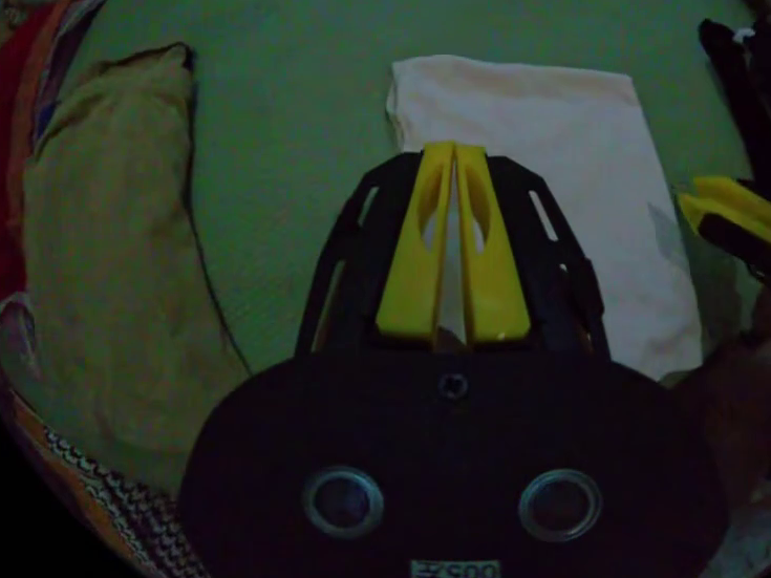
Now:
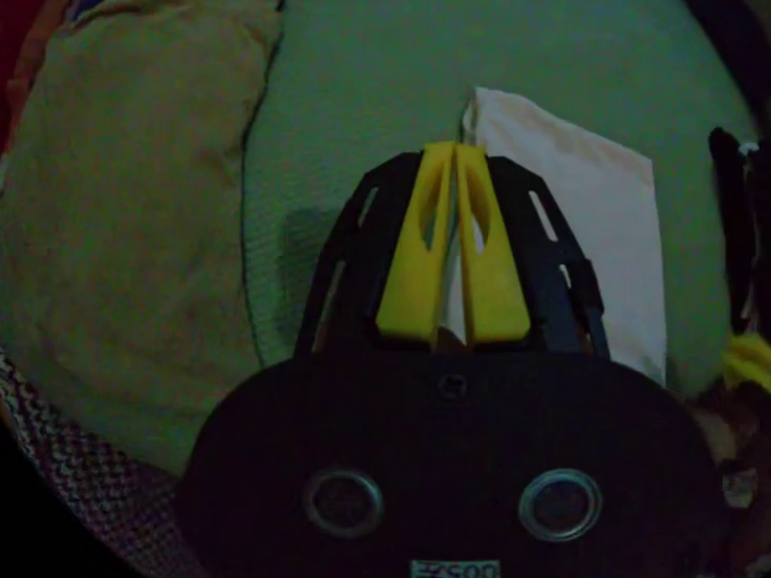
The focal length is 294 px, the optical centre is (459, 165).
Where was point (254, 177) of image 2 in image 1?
[205, 230]
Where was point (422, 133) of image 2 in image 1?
[344, 132]
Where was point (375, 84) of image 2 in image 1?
[288, 99]
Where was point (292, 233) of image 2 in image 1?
[249, 271]
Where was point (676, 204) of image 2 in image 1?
[672, 118]
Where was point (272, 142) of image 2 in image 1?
[211, 191]
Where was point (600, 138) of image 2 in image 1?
[557, 70]
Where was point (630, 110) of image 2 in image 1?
[592, 28]
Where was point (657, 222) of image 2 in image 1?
[651, 147]
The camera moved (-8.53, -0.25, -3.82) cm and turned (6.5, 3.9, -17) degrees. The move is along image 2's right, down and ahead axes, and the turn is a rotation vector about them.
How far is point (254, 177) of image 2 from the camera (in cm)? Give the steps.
Same point in image 1: (205, 230)
Lens distortion: too large to triangulate
Estimated depth ~ 24.3 cm
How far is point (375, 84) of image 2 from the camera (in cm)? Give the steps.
Same point in image 1: (288, 99)
Lens distortion: too large to triangulate
Estimated depth ~ 32.3 cm
